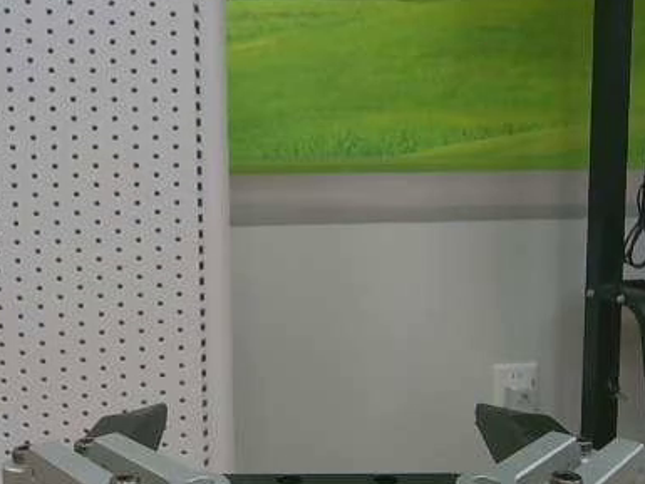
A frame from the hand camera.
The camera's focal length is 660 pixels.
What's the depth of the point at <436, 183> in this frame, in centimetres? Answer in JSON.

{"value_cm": 116.1}

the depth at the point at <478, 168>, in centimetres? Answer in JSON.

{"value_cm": 117.1}

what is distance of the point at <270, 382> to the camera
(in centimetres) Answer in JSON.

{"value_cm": 113.7}

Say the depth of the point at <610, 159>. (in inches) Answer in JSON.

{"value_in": 41.7}

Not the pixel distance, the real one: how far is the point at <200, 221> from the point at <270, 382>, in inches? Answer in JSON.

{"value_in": 23.8}

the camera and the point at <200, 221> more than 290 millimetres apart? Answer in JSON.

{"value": true}

